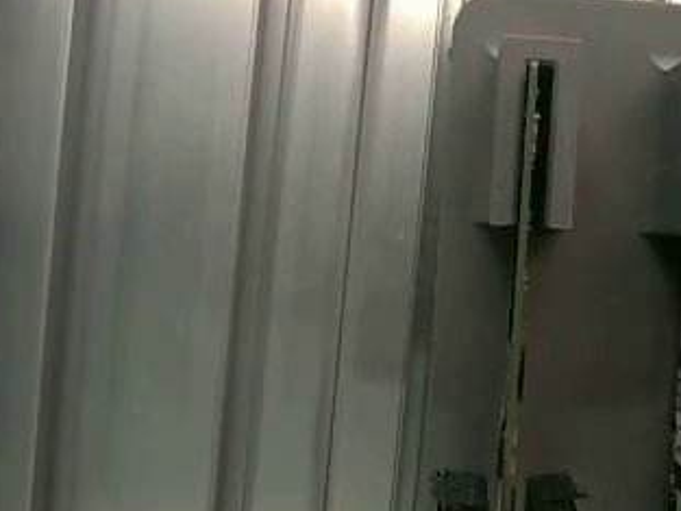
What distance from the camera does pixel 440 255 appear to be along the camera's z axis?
18.2 centimetres

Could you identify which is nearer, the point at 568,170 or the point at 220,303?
the point at 568,170

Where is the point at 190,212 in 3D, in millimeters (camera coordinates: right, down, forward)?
(-32, -10, 192)

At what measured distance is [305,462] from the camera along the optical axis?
191 millimetres

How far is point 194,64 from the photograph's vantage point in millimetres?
191

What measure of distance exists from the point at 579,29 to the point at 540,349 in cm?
6.8

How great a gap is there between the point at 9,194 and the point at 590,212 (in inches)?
4.89

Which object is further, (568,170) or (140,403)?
(140,403)

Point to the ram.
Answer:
[518,266]

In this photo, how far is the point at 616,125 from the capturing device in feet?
0.57

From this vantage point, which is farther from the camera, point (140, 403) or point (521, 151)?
point (140, 403)

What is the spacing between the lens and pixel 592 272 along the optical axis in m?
0.18

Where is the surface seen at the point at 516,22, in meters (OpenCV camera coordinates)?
(0.037, -0.049, 0.176)

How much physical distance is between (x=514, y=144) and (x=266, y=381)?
0.08 meters

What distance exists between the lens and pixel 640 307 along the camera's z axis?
175 millimetres

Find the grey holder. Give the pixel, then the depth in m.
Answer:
[614, 375], 0.176 m

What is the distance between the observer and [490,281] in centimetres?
18.0

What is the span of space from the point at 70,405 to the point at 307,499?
0.06m

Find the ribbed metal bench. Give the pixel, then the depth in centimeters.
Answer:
(209,177), 19.1 centimeters

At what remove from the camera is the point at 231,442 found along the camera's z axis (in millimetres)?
194
